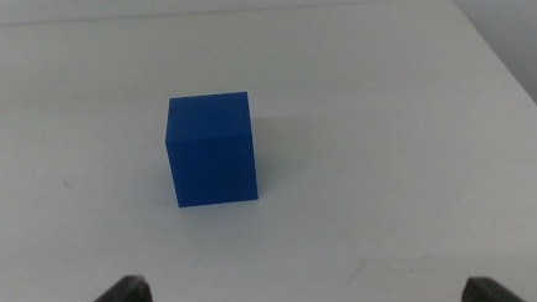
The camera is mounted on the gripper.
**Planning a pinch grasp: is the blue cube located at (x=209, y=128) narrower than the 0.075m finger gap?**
Yep

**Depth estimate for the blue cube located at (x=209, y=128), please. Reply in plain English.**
The estimated depth of the blue cube located at (x=209, y=128) from the camera is 33.2cm.

